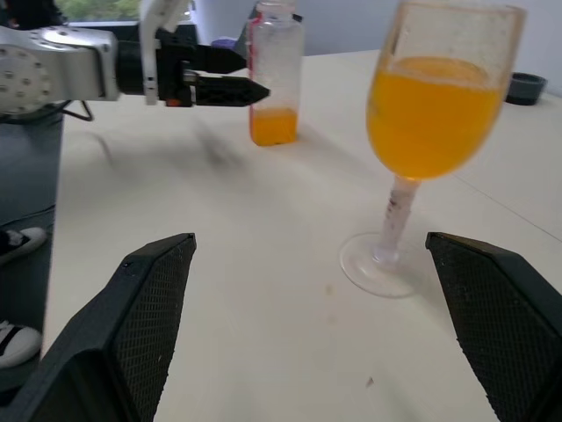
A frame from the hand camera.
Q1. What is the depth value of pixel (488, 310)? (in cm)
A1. 7.4 cm.

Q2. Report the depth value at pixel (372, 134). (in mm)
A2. 199 mm.

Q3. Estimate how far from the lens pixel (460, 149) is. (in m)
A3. 0.180 m.

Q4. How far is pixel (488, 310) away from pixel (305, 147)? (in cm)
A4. 38.2 cm.

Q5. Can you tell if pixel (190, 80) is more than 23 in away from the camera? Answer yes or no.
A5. No.

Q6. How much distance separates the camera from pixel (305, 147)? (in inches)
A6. 17.4 in.

